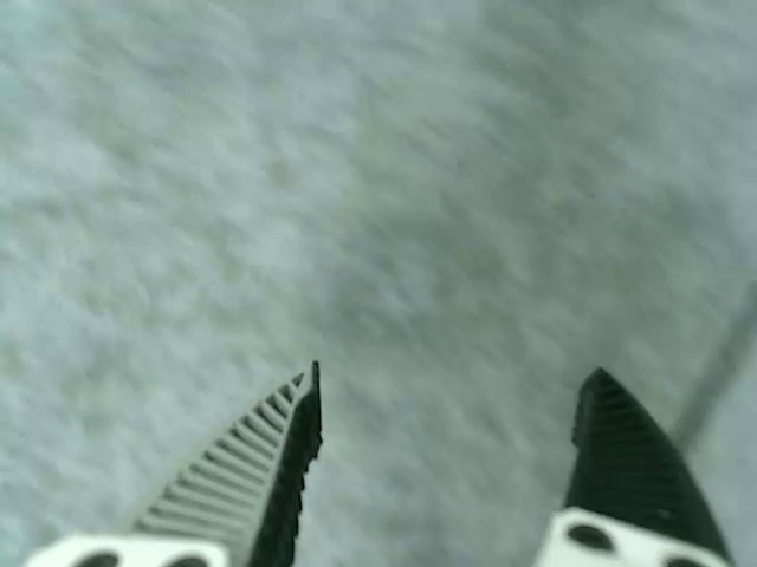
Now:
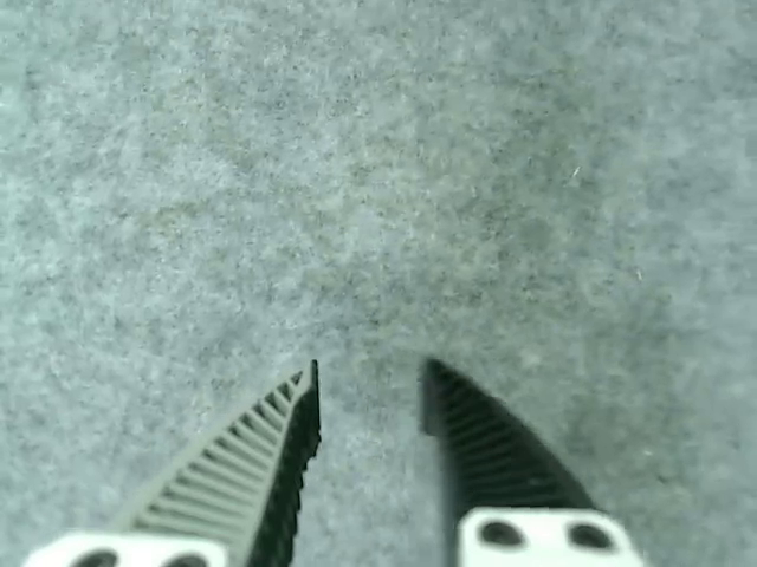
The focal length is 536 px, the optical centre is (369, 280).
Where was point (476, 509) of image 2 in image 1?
on the gripper
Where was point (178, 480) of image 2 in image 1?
on the gripper
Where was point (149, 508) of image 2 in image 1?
on the gripper
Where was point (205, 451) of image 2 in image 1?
on the gripper
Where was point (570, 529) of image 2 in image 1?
on the gripper
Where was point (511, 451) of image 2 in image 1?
on the gripper
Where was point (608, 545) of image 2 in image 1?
on the gripper
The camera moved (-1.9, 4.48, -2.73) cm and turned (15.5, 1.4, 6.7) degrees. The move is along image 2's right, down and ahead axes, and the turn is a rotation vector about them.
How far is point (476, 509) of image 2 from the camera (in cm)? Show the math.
Match in image 1: it moves with the camera, so can't triangulate
Depth: about 7.8 cm
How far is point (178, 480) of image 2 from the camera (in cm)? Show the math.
Match in image 1: it moves with the camera, so can't triangulate
Depth: about 8.9 cm
